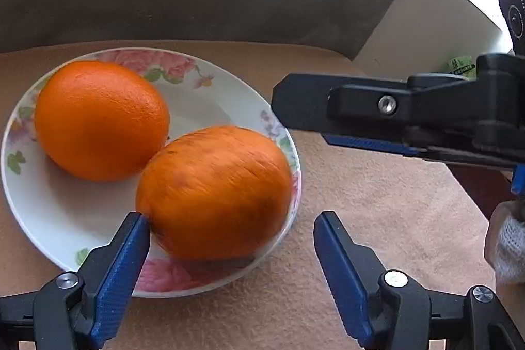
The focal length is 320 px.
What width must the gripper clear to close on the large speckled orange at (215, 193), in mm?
Around 65 millimeters.
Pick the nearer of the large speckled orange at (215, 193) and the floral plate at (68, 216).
The large speckled orange.
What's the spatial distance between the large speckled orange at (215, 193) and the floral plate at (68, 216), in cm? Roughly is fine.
Around 8 centimeters.
